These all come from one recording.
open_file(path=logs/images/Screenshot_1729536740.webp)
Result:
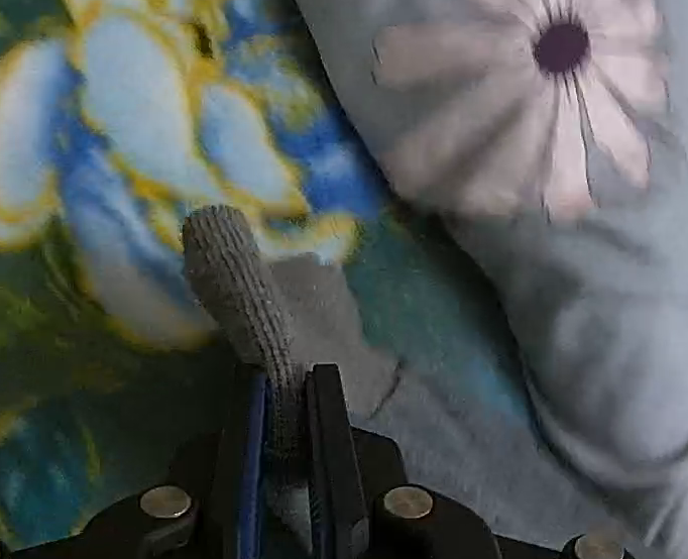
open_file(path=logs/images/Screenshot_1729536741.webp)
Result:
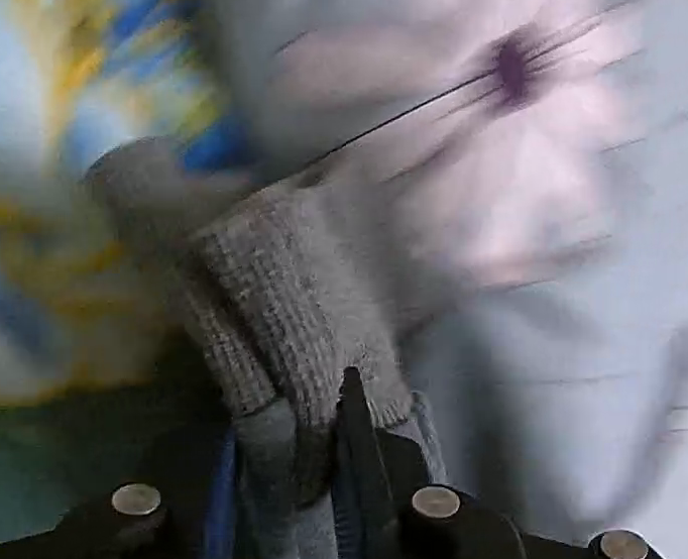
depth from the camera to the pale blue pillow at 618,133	0.231 m
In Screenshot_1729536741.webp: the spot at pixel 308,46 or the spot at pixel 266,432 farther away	the spot at pixel 308,46
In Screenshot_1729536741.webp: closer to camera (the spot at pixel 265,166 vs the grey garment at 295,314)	the grey garment at 295,314
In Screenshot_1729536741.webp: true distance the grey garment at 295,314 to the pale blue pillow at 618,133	0.180 m
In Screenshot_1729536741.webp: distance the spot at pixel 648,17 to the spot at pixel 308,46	0.181 m
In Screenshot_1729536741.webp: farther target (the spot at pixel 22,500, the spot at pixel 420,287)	the spot at pixel 420,287
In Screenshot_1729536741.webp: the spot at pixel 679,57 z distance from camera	0.269 m
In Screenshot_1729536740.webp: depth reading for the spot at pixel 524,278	0.231 m
